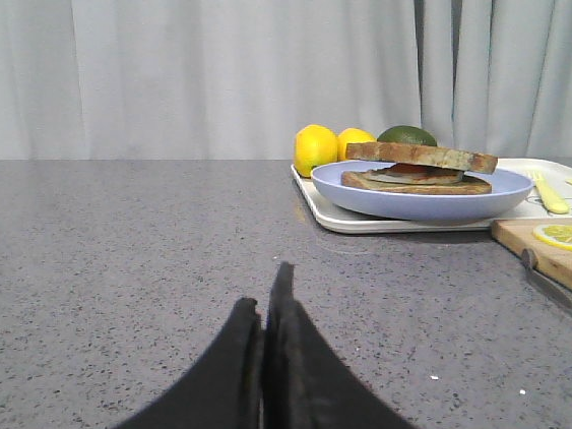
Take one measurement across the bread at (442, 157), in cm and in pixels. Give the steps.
Physical size: about 14.9 cm
Edges: (347, 147), (495, 163)
Apparent size = sqrt((495 - 347)^2 + (163 - 147)^2) = 149 px
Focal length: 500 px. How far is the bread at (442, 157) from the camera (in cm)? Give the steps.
Distance from the camera = focal length * physical size / apparent size = 500 * 14.9 / 149 = 50.0 cm
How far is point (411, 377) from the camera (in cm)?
27.0
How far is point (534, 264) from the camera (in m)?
0.393
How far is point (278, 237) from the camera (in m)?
0.468
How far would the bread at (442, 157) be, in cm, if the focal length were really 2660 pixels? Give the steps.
Distance from the camera = focal length * physical size / apparent size = 2660 * 14.9 / 149 = 266.0 cm
